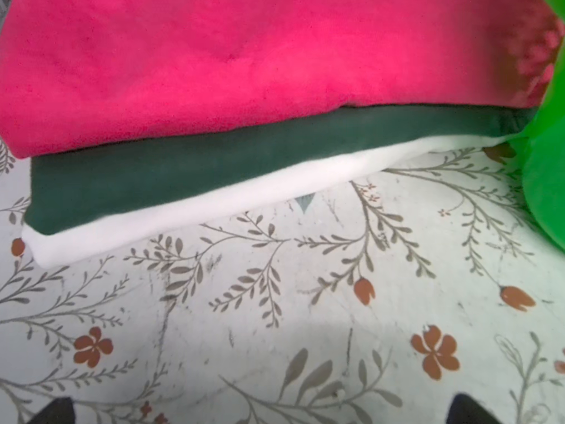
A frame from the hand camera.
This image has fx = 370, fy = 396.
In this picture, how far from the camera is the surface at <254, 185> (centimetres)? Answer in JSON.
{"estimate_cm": 15.8}
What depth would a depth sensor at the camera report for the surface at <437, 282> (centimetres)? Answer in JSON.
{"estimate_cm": 15.4}
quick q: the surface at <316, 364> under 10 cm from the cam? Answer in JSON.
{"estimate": false}
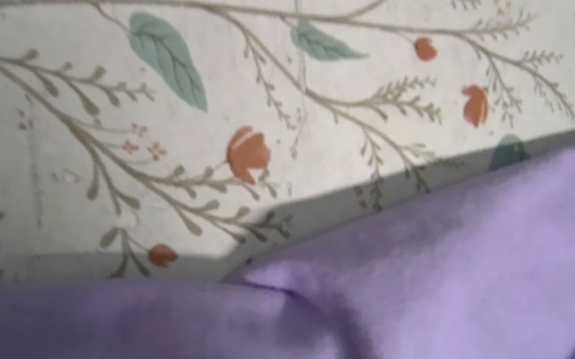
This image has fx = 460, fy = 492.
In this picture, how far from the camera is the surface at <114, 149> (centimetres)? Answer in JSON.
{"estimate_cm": 9.6}
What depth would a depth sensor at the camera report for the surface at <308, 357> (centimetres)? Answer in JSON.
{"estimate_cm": 10.0}
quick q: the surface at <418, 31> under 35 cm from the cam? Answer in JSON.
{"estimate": true}
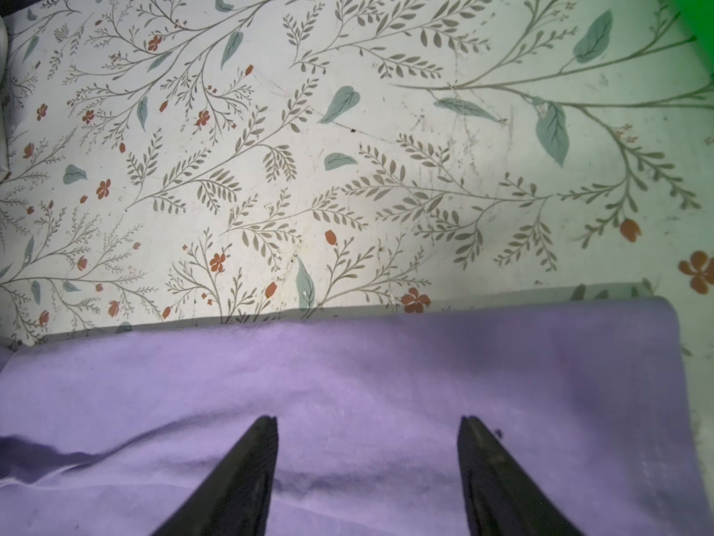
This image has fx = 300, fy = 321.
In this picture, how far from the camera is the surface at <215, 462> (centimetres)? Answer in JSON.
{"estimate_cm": 18.5}
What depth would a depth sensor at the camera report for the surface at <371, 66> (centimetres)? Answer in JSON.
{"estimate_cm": 19.9}
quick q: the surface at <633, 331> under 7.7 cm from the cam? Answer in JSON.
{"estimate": false}
